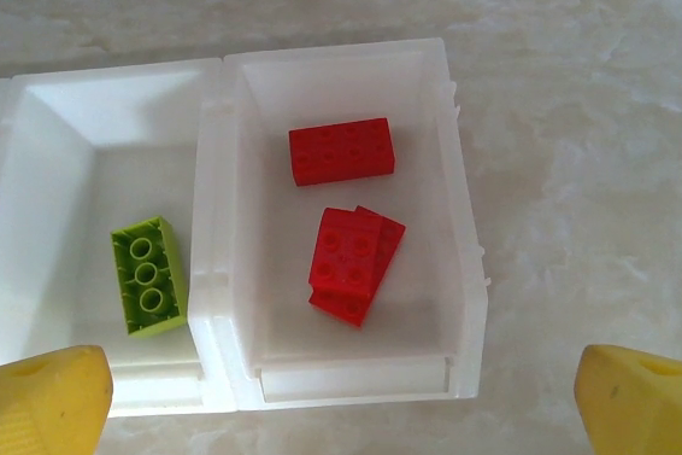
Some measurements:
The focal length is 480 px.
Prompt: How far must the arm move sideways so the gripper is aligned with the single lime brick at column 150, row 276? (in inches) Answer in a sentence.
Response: Measured left/right from the fingertips, the single lime brick at column 150, row 276 sits 4.5 inches left.

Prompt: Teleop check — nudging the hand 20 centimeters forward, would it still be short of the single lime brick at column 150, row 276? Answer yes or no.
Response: no

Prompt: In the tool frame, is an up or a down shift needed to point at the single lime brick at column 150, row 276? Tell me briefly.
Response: It's down in the gripper's frame.

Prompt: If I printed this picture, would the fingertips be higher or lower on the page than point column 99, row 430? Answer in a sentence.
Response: The fingertips are higher in the picture.

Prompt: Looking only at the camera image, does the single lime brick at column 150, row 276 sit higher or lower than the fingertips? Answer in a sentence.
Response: The single lime brick at column 150, row 276 is higher in the camera image.

